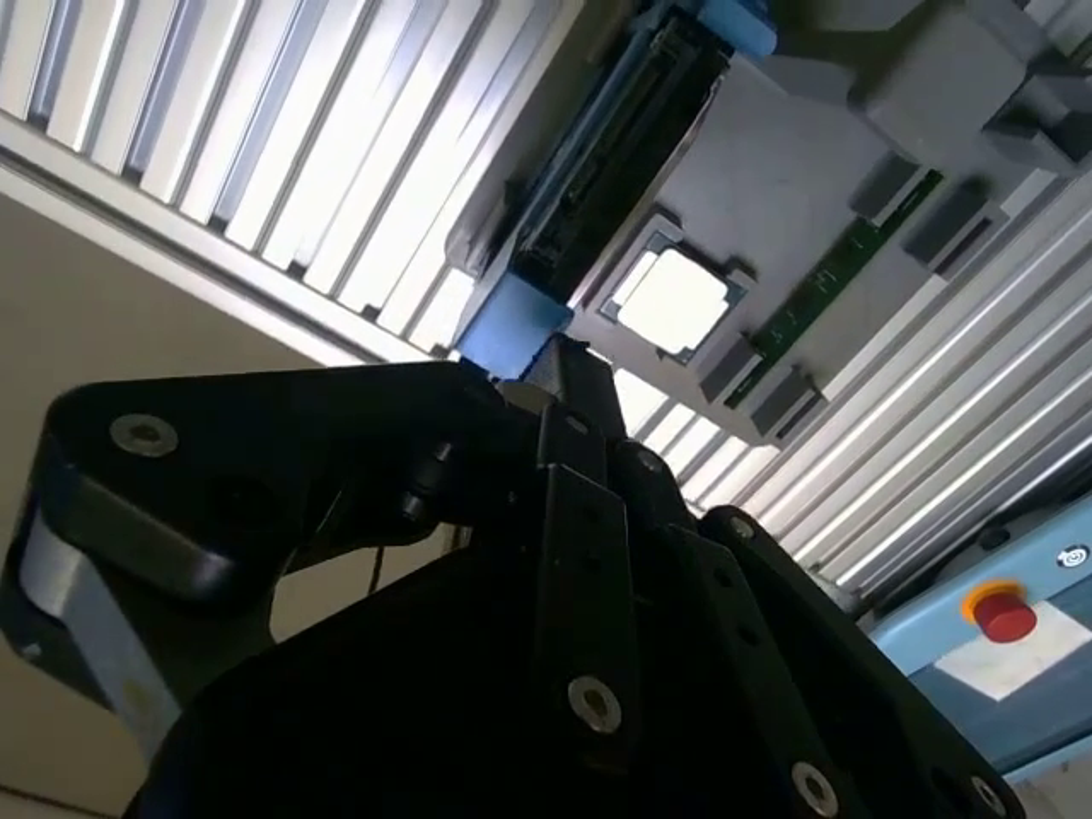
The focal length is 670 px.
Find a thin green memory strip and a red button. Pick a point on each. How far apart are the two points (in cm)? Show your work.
Thin green memory strip: pixel (862, 239), depth: about 30.0 cm
Red button: pixel (1007, 618), depth: about 38.1 cm
Difference in the image plane: about 22.9 cm
Depth difference = 38.1 - 30.0 = 8.1 cm
Total distance = sqrt(difference in the image plane^2 + depth difference^2) = sqrt(22.9^2 + 8.1^2) = 24.3 cm
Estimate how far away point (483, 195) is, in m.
0.306
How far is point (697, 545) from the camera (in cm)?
9.5
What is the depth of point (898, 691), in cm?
8.7
